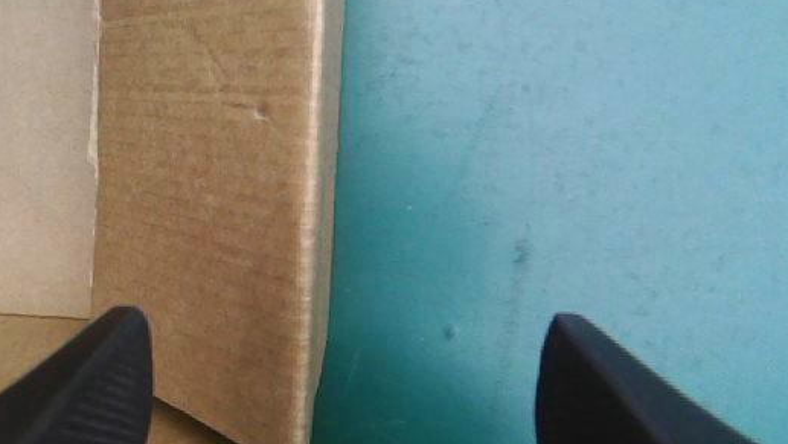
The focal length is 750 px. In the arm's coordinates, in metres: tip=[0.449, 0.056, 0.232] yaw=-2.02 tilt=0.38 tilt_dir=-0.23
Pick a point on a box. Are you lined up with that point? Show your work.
Box: at (72, 182)
Going straight down, the gripper lands at: (373, 261)
Gap right in the image ≈ -0.109 m
Gap up in the image ≈ 0.026 m
Image right, in the arm's axes = (cos(yaw), sin(yaw)) = (cos(-2.02), sin(-2.02)) = (-0.434, -0.901)
Image up, in the arm's axes = (-sin(yaw), cos(yaw)) = (0.901, -0.434)
Move = gap right × image right + gap up × image up = -0.109 × (-0.434, -0.901) + 0.026 × (0.901, -0.434) = (0.071, 0.087) m
Goal = tip + move = (0.449, 0.056) + (0.071, 0.087) = (0.520, 0.143) m
Distance to move = √(0.071² + 0.087²) = 0.112 m
Lined up (within 0.02 m)? 0.112 ≥ 0.02, so no
